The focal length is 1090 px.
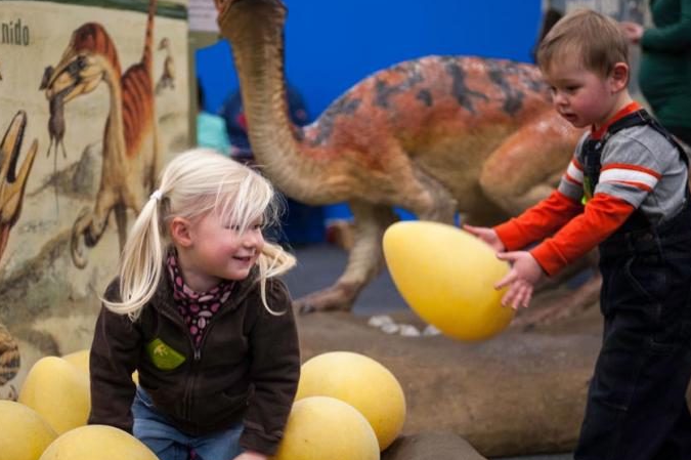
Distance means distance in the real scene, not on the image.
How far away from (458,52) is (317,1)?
1.12 meters

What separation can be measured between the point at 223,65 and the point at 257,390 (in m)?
6.77

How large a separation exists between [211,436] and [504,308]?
681mm

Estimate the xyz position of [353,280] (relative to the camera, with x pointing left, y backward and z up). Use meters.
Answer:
(-0.03, -3.71, -0.17)

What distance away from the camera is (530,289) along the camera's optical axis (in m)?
2.23

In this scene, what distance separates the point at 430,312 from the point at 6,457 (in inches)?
36.8

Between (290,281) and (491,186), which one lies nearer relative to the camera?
(491,186)

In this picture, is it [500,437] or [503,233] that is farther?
[500,437]

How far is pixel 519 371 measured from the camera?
9.95 ft

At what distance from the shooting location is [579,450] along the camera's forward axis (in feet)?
8.02

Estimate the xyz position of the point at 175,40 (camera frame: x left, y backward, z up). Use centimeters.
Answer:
(48, -310, 54)

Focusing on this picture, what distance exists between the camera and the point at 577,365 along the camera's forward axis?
10.0ft

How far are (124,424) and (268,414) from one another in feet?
0.81

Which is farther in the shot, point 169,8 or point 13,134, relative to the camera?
point 169,8

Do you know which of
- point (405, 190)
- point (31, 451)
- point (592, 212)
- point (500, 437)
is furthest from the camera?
point (405, 190)

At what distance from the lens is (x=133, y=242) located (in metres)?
1.85

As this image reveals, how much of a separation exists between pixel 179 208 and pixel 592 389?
3.61ft

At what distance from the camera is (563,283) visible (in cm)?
408

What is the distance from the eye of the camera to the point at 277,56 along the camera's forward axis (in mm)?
3285

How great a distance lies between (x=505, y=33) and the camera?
7.81 metres

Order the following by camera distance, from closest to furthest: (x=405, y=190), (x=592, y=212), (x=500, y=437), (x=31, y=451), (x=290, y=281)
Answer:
1. (x=31, y=451)
2. (x=592, y=212)
3. (x=500, y=437)
4. (x=405, y=190)
5. (x=290, y=281)

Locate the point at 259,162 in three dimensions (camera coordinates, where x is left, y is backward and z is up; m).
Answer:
(0.27, -3.44, 0.21)

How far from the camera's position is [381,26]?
26.3 ft
